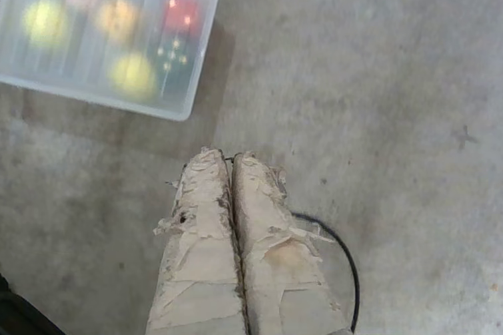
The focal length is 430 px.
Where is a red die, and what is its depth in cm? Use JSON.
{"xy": [182, 22], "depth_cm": 52.7}
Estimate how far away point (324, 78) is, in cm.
56.8
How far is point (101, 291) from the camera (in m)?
0.586
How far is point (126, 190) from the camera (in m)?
0.587
